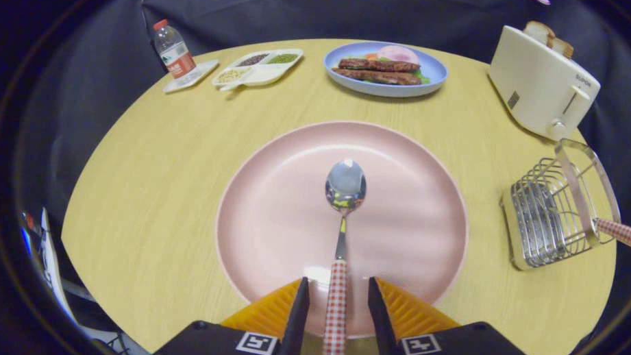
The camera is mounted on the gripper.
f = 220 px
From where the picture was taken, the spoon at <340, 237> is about 160 mm away.
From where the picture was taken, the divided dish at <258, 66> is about 350 mm away.
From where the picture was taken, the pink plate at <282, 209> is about 185 mm away.
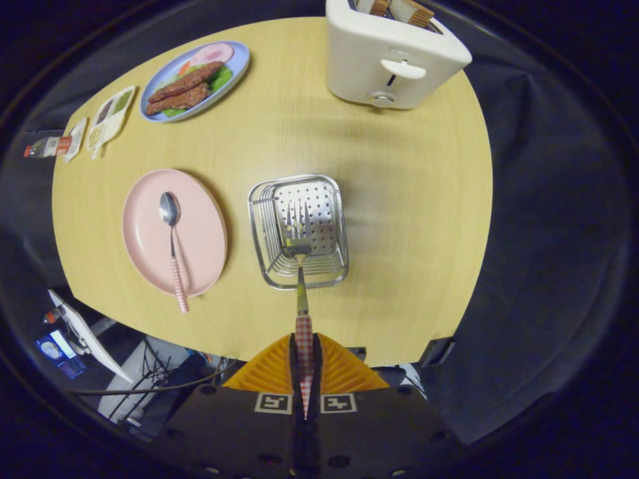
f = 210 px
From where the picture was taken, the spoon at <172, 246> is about 258 mm away.
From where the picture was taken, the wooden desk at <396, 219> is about 258 mm away.
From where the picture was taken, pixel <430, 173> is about 243 mm away.
